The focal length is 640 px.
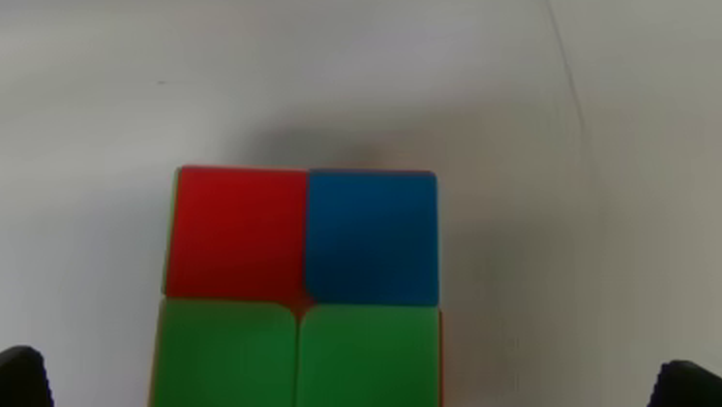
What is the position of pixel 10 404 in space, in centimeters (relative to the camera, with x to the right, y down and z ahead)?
(-4.8, 2.7, 8.7)

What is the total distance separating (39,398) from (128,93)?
11.2 centimetres

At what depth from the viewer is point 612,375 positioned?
167 mm

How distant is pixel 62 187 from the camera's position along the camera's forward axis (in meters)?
0.177

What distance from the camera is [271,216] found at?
0.127m

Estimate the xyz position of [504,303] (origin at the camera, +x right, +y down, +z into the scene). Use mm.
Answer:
(38, 27, 173)

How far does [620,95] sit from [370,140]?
0.077 meters

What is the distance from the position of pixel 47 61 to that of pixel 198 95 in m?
0.049

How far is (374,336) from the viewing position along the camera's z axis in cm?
12.0

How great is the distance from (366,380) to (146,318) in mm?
76

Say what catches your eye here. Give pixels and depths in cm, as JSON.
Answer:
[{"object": "cube", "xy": [264, 355], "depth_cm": 11.9}]

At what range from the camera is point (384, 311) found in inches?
4.76

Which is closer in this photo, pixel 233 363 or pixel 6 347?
pixel 233 363

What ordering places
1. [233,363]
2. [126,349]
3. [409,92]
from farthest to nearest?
[409,92] → [126,349] → [233,363]

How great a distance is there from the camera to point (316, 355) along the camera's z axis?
0.391ft

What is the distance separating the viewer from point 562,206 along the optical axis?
0.181 meters

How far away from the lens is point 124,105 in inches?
7.28

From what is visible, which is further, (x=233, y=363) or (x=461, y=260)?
(x=461, y=260)
